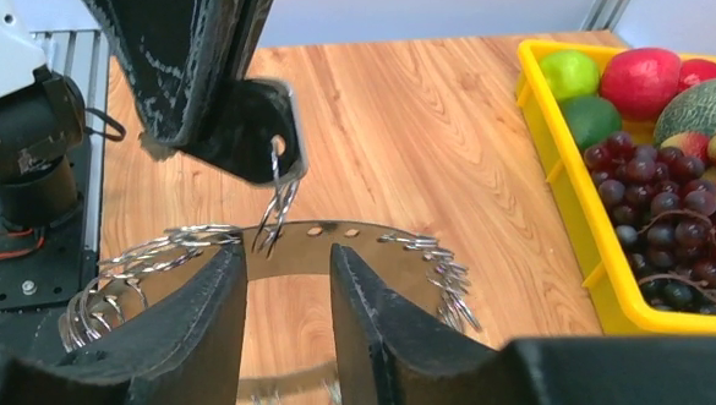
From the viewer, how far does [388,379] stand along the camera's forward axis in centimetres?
7.0

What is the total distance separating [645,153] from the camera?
1.534 feet

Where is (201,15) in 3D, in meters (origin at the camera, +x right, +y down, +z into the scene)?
(-0.030, -0.036, 0.096)

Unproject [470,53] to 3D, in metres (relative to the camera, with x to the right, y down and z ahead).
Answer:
(0.148, -0.199, 0.721)

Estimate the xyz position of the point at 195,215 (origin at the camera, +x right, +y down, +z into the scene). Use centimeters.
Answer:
(-14.8, 1.2, 46.2)

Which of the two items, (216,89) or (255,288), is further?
(255,288)

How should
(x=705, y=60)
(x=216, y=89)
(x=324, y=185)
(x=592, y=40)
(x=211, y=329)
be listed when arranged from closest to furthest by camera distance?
(x=211, y=329) → (x=216, y=89) → (x=324, y=185) → (x=705, y=60) → (x=592, y=40)

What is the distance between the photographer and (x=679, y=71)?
1.893ft

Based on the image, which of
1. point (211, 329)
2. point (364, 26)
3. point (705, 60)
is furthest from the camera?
point (364, 26)

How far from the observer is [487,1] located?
30.33 inches

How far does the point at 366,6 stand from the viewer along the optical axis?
71.7cm

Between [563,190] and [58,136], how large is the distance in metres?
0.443

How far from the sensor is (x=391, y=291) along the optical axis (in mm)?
108

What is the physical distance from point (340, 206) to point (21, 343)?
0.938 ft

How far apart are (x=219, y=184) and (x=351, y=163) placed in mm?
136

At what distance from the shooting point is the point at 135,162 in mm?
495

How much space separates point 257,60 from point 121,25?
0.558 meters

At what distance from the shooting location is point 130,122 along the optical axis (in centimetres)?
53.2

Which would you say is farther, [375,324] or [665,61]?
[665,61]

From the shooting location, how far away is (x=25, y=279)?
1.250 feet

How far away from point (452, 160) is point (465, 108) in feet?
0.323

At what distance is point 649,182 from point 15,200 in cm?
50.1

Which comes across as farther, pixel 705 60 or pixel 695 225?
pixel 705 60
